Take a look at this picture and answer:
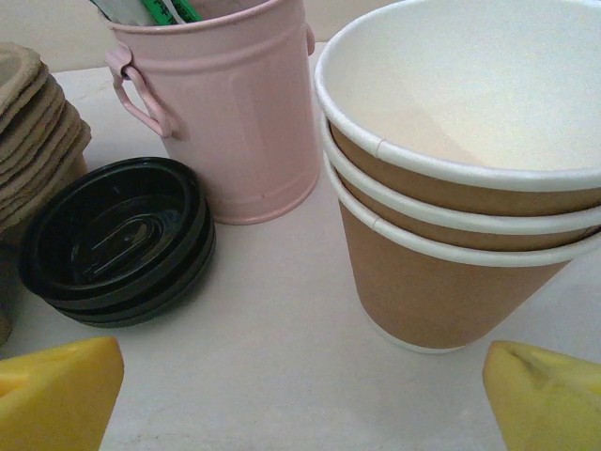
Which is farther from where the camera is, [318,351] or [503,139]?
[318,351]

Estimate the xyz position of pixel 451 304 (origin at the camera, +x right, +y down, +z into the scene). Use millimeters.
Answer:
(46, 24, 110)

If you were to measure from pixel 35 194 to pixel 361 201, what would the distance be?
0.179 meters

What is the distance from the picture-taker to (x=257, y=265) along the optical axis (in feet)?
0.662

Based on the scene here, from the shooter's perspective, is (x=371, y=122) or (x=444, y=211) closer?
(x=444, y=211)

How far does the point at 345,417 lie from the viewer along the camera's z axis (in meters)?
0.149

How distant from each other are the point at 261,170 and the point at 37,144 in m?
0.116

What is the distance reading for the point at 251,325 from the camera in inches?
7.06

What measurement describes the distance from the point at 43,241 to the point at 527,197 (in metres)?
0.201

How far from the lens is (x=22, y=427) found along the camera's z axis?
0.063m

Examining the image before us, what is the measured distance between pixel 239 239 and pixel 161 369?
80mm

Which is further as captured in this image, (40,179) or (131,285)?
(40,179)

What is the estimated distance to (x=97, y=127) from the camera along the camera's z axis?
0.312 meters

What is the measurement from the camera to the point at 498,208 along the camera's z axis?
0.074 m

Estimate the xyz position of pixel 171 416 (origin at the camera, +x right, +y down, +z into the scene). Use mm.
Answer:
(-54, 81, 156)

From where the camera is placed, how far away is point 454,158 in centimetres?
14.8

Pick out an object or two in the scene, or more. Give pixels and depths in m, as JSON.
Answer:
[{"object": "pink cup", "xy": [235, 103], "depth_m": 0.165}, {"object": "top cup", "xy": [470, 103], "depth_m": 0.134}]

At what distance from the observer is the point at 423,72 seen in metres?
0.129
